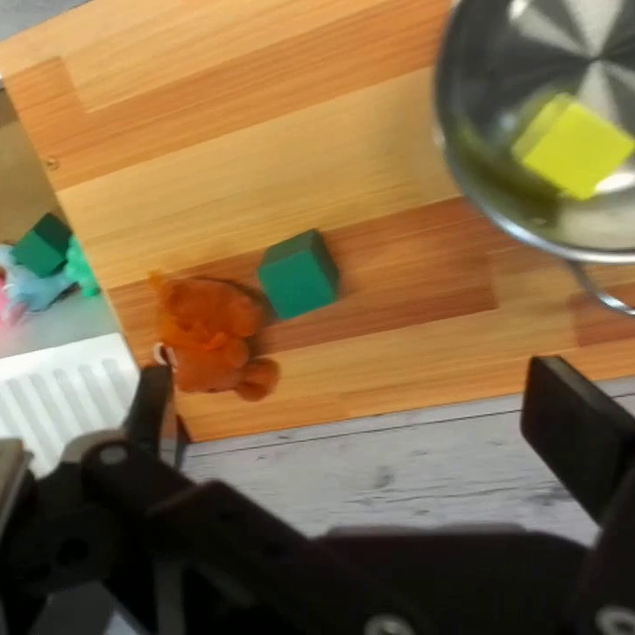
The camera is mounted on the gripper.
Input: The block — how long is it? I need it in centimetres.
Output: 4.1
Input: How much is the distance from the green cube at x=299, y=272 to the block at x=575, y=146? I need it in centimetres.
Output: 12.1
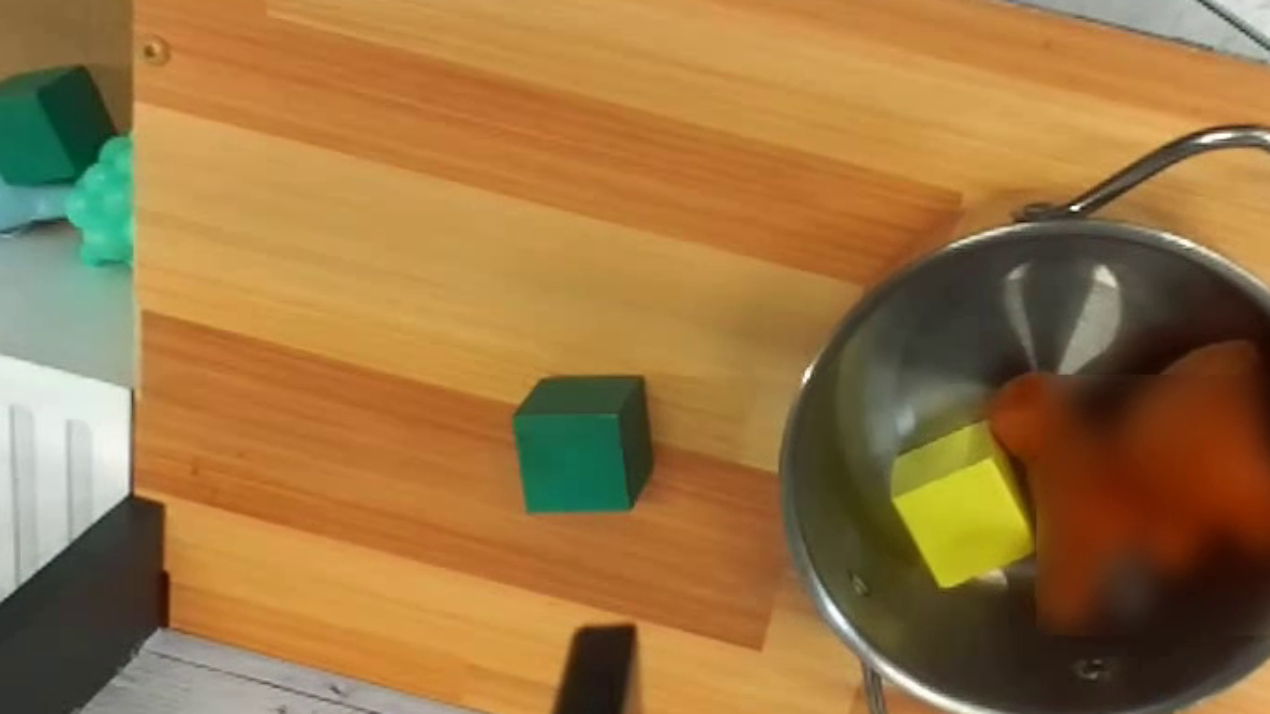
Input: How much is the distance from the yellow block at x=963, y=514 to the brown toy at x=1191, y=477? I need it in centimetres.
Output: 5.6
